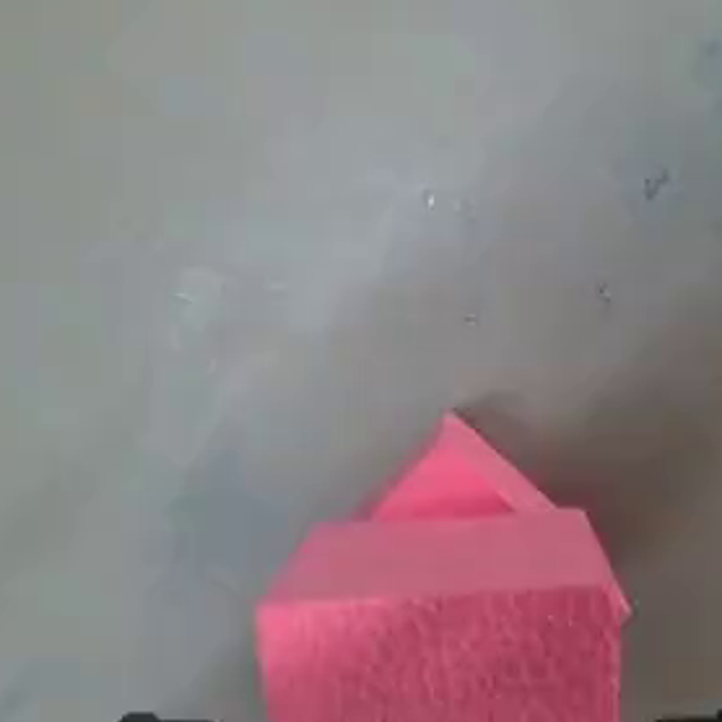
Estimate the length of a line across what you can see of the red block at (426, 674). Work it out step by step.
Real size ~ 5.9 cm
Edges: (266, 689), (620, 657)
Size in the image = sqrt((620 - 266)**2 + (689 - 657)**2) = 355 px
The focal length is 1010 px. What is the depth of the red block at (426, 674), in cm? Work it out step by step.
Distance from the camera = focal length * real size / size in the image = 1010 * 5.9 / 355 = 16.8 cm
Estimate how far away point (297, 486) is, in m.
0.28
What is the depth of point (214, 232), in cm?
27.5
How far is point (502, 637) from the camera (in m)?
0.16
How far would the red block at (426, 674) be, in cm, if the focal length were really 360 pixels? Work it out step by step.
Distance from the camera = focal length * real size / size in the image = 360 * 5.9 / 355 = 6.0 cm
